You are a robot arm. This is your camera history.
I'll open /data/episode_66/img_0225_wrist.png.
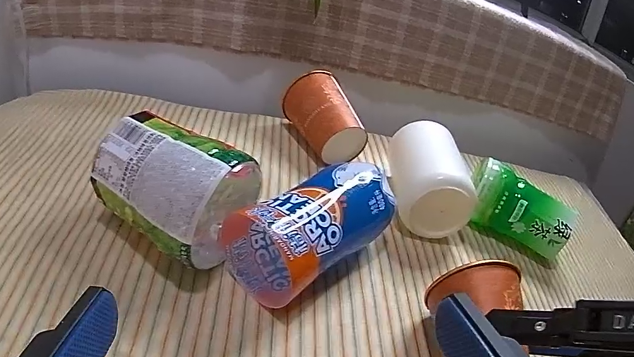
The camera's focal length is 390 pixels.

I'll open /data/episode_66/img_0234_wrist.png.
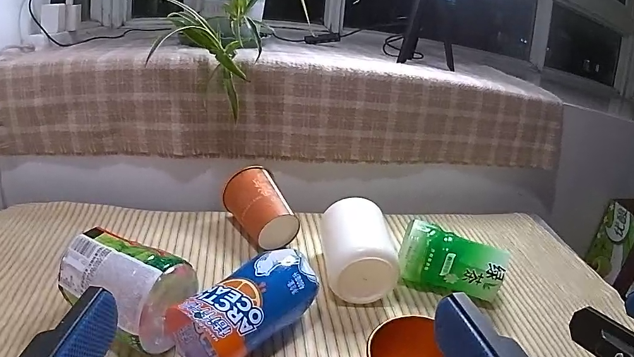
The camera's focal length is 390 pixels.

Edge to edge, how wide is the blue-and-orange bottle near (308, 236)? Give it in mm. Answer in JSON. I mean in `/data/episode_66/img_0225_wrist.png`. {"result_mm": 55}
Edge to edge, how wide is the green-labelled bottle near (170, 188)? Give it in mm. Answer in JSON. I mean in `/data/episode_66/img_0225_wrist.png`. {"result_mm": 72}
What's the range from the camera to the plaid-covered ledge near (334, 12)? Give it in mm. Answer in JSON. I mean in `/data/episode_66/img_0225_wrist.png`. {"result_mm": 415}
